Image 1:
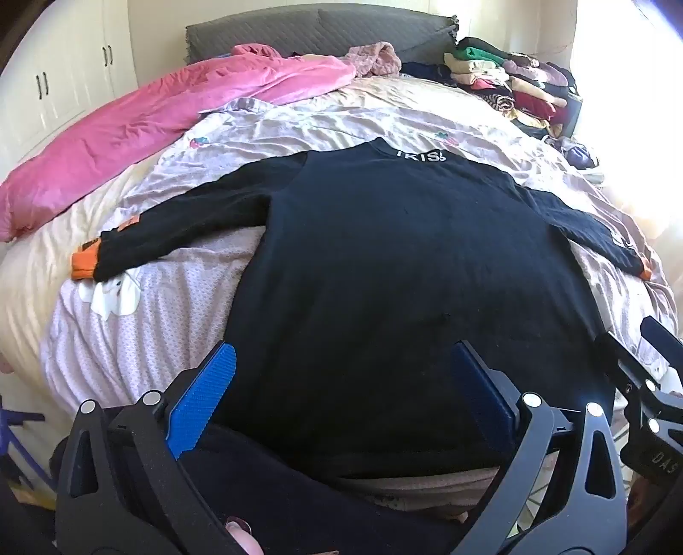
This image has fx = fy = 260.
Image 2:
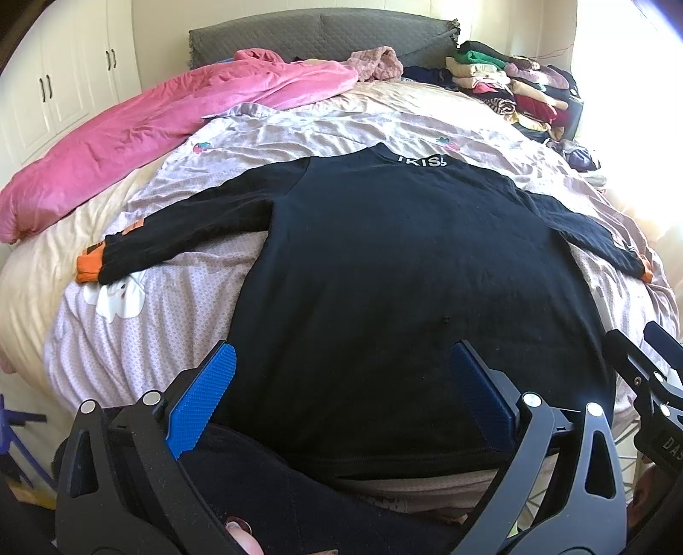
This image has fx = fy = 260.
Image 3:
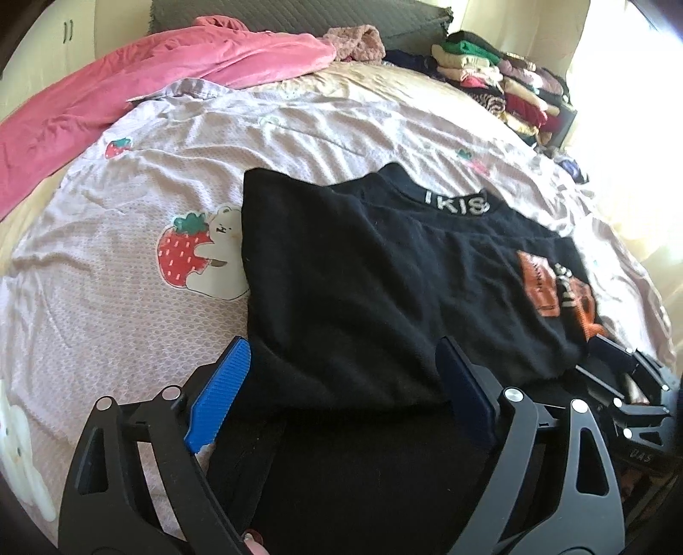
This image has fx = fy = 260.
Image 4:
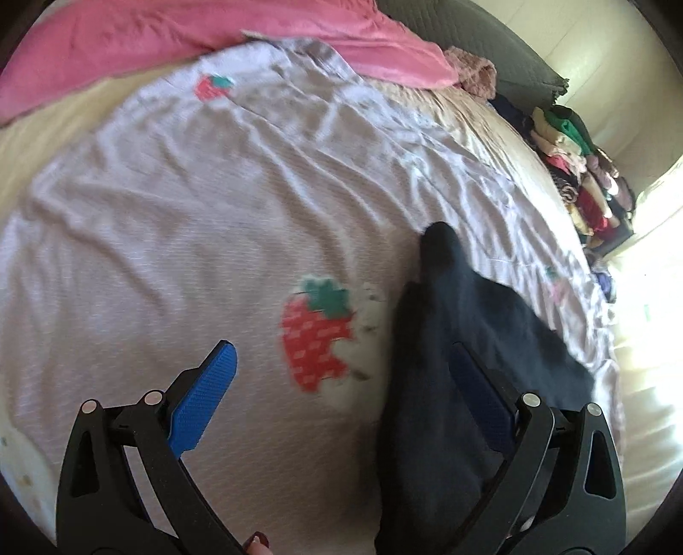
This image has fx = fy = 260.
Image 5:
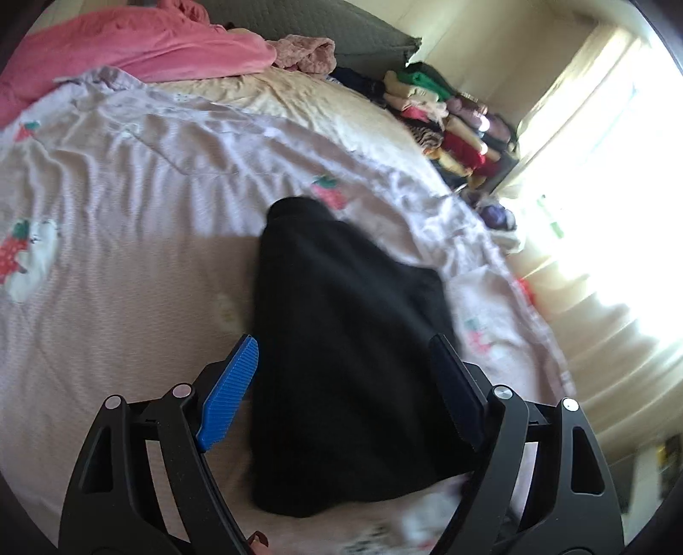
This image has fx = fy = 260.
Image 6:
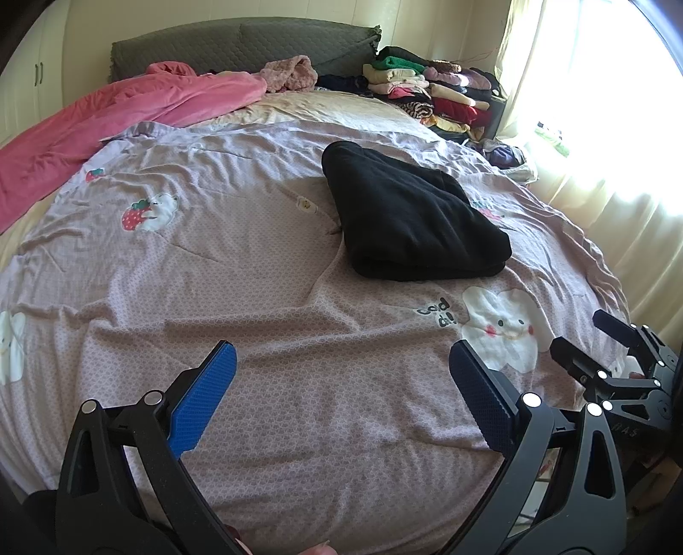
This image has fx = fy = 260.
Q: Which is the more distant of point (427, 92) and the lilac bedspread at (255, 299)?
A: point (427, 92)
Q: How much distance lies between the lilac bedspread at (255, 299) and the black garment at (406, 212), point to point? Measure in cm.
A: about 15.8 centimetres
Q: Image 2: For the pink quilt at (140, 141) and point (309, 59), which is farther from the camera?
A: point (309, 59)
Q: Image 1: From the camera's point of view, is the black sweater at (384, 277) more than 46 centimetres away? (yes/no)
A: no
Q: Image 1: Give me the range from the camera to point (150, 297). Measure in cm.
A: about 22.3 centimetres
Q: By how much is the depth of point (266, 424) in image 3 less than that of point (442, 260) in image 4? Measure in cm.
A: 7.0 centimetres
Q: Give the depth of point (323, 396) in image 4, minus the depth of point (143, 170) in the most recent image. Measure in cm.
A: -21.1 centimetres
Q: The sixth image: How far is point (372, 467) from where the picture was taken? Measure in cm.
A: about 13.8 centimetres
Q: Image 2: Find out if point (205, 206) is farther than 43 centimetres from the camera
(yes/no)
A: no
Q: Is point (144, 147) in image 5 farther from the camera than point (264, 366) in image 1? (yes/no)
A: yes
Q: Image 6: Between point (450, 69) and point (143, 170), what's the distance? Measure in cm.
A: about 199.9 centimetres
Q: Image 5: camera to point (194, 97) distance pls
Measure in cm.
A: about 36.9 centimetres
